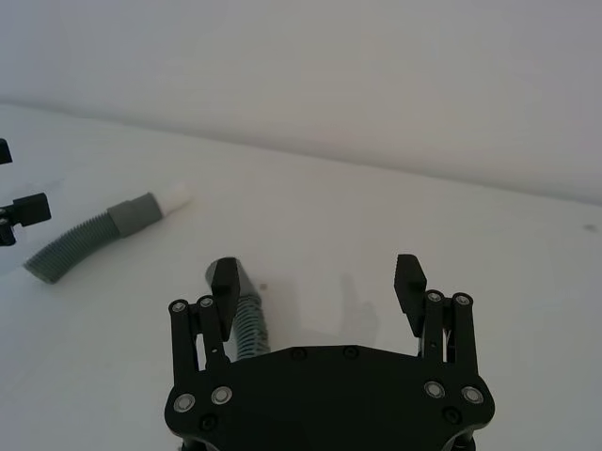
1. is the point at x=29, y=402 nearer to camera compared to the point at x=367, y=192
Write 1 for yes and 0 for no.
1
2. Checking: how far is the point at x=41, y=150 from my camera right now? Answer in a sentence.
It's roughly 15.0 inches from the lens.
3. In three-dimensional space, how far apart are the point at x=574, y=80 and the point at x=182, y=236? Tell me briefly.
roughly 13.2 inches
4. Give an estimate of the distance between the point at x=367, y=192 and the point at x=61, y=250. Tell me briefly.
Straight line: 9.9 inches.
5. distance camera the point at x=61, y=250
Tell me briefly.
Depth: 11.0 inches.
6. The point at x=162, y=58 and the point at x=182, y=236: which one is nearer to the camera? Answer in a sentence.
The point at x=182, y=236 is nearer the lens.
7. what is distance of the point at x=574, y=80 to the camera
Tell me briefly.
About 11.3 inches.
8. Taking depth into account, what's the distance between the point at x=41, y=150 and the point at x=29, y=402? Tell me briefly.
Estimated: 10.6 inches.
